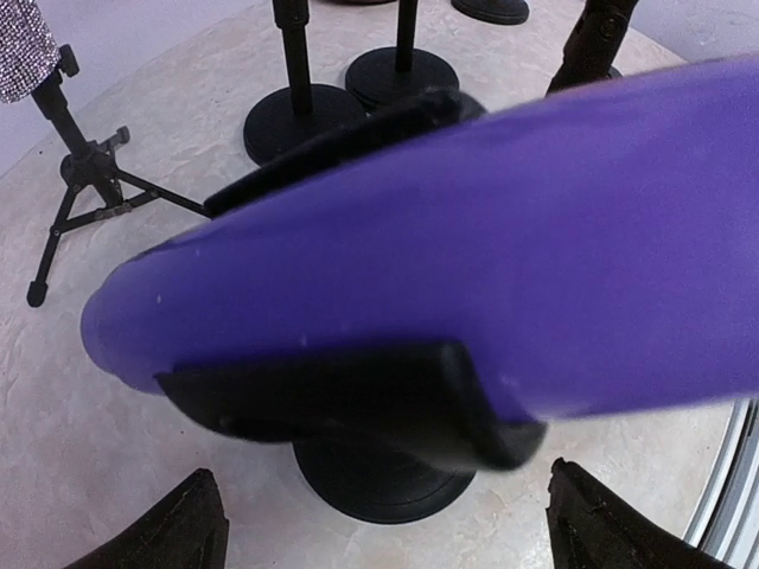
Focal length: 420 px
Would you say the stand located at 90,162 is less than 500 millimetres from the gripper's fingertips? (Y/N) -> Y
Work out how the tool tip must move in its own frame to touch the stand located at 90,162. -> 203 millimetres to the left, 60 millimetres up and 189 millimetres forward
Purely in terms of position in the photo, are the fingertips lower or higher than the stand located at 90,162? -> lower
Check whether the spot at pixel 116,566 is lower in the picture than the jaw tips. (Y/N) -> Y
